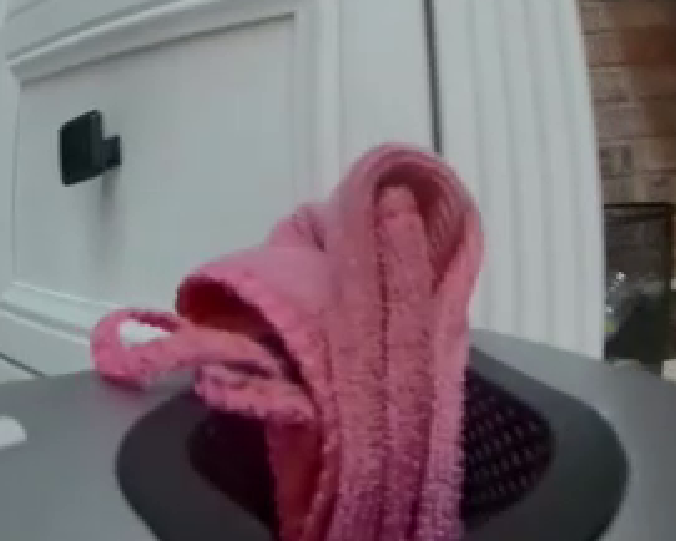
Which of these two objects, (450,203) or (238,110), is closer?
(450,203)

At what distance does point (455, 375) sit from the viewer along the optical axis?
0.09m

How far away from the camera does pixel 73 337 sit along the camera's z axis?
19.4 cm

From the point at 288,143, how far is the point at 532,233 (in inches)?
3.67

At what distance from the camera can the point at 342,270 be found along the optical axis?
0.08 metres

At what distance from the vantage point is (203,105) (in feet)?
0.47

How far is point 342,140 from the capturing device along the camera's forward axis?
0.13 metres

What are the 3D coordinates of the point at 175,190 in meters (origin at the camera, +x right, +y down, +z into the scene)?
(-0.070, -0.031, 0.157)

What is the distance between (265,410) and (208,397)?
0.01 meters

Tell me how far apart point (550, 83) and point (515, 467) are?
11.2 centimetres

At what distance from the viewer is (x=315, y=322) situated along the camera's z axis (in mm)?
81

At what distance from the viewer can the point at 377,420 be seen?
81 mm

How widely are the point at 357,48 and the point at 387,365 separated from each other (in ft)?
0.35

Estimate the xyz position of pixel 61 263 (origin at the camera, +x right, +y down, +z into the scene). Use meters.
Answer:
(-0.153, 0.006, 0.195)

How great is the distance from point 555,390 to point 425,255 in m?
0.04

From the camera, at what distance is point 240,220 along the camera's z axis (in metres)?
0.15

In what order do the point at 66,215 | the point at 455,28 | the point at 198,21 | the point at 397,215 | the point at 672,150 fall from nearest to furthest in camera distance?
the point at 397,215
the point at 455,28
the point at 198,21
the point at 66,215
the point at 672,150

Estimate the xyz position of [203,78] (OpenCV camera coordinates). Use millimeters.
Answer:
(-60, -77, 141)

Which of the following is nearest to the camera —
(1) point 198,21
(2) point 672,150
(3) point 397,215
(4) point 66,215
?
(3) point 397,215

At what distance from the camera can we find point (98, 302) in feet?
0.62

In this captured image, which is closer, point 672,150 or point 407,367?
point 407,367

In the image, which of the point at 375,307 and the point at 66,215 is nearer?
the point at 375,307

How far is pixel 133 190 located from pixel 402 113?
12.8 cm
